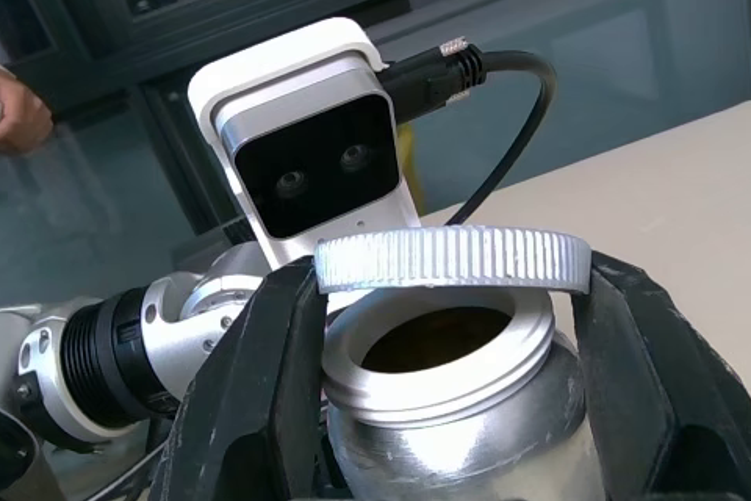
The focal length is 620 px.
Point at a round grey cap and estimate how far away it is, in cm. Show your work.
Location: (452, 259)
Edges: (315, 259), (590, 259)
Apparent size = 590 - 315 = 275 px
Physical size ≈ 5.4 cm
Distance from the camera = focal length × physical size / apparent size = 620 × 5.4 / 275 = 12.2 cm
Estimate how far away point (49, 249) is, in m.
1.100
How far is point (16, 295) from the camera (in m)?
1.125
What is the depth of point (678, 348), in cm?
9.4
